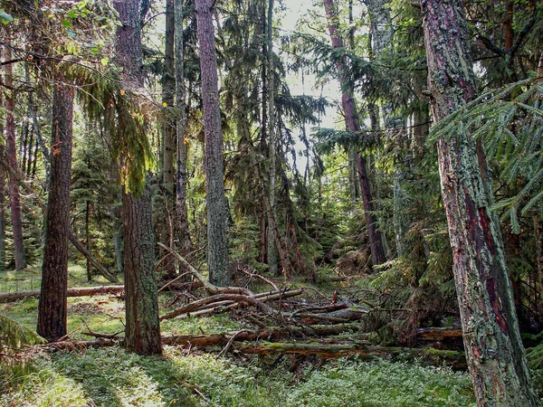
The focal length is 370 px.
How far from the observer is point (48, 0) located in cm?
354

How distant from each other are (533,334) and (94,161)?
14271mm

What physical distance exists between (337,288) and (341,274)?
263 cm

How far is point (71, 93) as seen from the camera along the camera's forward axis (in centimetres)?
568

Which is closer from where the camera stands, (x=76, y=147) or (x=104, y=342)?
(x=104, y=342)

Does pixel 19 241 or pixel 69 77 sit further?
pixel 19 241

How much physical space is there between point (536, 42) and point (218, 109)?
7.32 metres

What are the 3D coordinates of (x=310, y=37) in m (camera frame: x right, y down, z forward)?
(0.79, -3.33, 7.43)

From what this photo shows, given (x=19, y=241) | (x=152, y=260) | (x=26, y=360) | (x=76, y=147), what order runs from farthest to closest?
(x=19, y=241)
(x=76, y=147)
(x=152, y=260)
(x=26, y=360)

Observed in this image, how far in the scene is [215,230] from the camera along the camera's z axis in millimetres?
9844

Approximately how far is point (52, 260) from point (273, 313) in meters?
4.05

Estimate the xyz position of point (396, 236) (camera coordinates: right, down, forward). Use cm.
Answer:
(274, 72, 809)

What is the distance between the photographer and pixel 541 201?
219cm

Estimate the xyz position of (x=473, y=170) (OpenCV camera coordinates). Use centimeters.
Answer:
(192, -31, 352)

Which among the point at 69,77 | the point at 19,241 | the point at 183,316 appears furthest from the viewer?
the point at 19,241

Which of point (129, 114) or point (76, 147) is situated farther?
point (76, 147)

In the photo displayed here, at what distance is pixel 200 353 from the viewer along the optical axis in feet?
19.7

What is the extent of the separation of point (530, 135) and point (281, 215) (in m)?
12.5

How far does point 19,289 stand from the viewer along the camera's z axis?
12375mm

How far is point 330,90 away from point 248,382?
2011 centimetres

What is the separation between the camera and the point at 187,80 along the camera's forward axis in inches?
603

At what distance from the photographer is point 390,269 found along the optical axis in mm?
6992

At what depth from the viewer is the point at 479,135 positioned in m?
2.37
